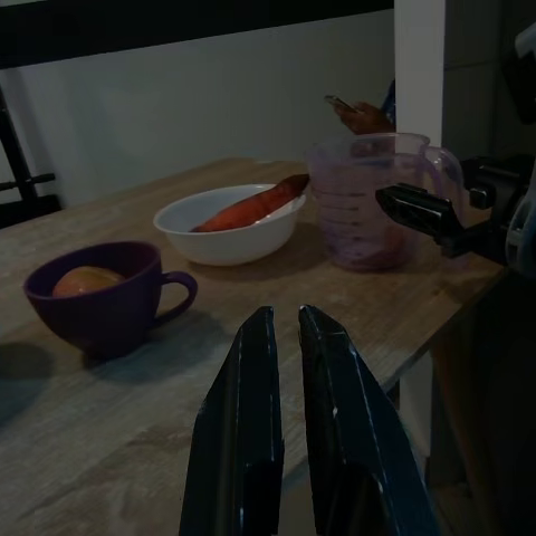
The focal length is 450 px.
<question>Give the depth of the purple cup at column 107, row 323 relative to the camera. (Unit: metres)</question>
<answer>Around 0.306 metres.</answer>
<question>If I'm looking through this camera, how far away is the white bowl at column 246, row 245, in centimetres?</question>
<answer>Around 42.3 centimetres.</answer>
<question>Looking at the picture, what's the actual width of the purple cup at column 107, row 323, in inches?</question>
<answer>Around 3.7 inches.</answer>
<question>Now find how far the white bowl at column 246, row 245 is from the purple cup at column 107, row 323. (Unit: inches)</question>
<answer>Around 6.3 inches.</answer>
